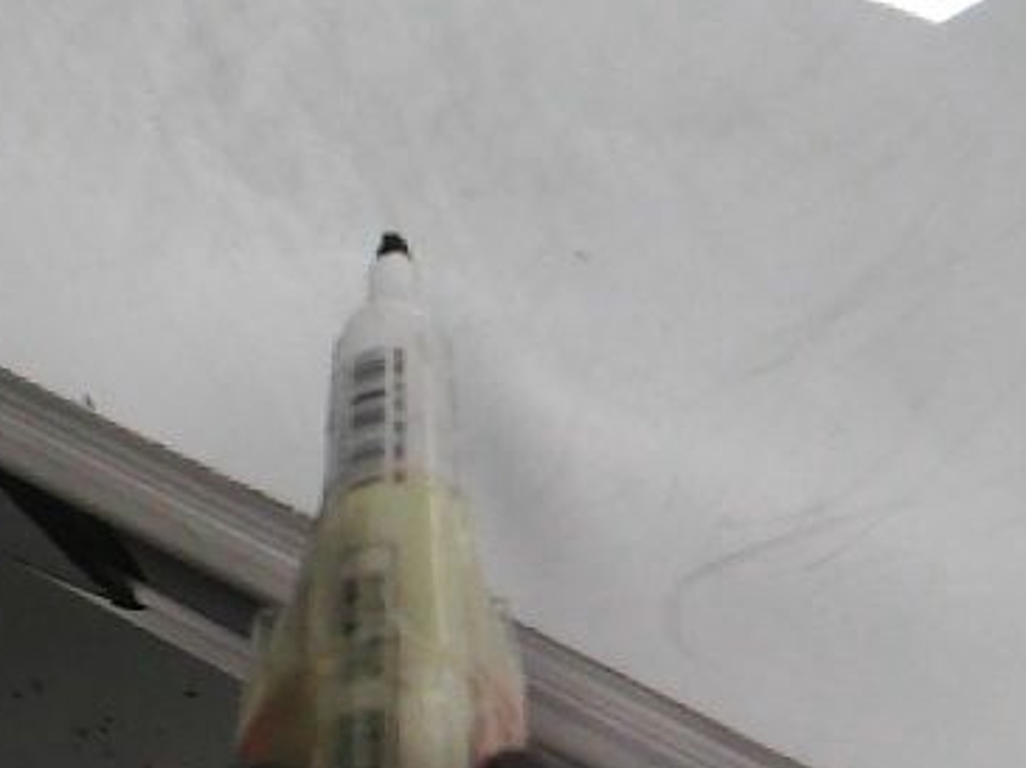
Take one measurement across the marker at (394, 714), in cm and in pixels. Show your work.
True size ≈ 2.6 cm
Opposite edges: (243, 714), (524, 714)
Size in pixels = 524 - 243 = 281 px
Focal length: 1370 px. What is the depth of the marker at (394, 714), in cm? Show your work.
Distance from the camera = focal length × true size / size in pixels = 1370 × 2.6 / 281 = 12.7 cm
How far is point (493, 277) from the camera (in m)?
0.22
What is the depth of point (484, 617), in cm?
13.2
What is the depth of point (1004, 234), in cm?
18.7
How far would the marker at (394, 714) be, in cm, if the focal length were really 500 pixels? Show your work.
Distance from the camera = focal length × true size / size in pixels = 500 × 2.6 / 281 = 4.6 cm
